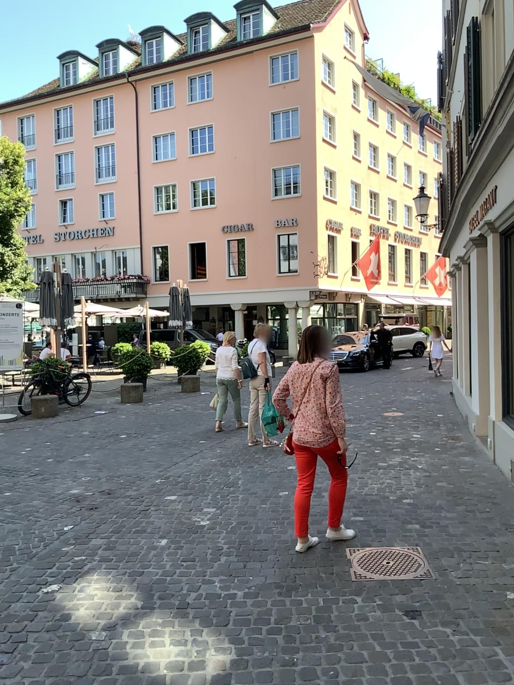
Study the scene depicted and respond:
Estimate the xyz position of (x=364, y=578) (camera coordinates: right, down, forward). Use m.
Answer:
(0.65, 1.46, 3.52)

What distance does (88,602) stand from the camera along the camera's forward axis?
3371mm

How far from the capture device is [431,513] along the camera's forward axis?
4617mm

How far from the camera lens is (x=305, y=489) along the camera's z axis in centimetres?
415

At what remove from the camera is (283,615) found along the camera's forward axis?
3105mm

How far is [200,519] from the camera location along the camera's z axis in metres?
4.76

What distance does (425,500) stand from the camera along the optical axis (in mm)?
4938

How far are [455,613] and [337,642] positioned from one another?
711 millimetres

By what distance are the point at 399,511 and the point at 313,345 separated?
166cm

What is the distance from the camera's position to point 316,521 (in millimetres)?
4535

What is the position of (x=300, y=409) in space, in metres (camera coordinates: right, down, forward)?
(0.30, 0.49, 4.07)

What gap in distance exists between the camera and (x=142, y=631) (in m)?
3.02

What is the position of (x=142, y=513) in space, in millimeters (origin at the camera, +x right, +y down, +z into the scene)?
(-1005, 1500, 4949)

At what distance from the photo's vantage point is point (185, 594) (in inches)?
135
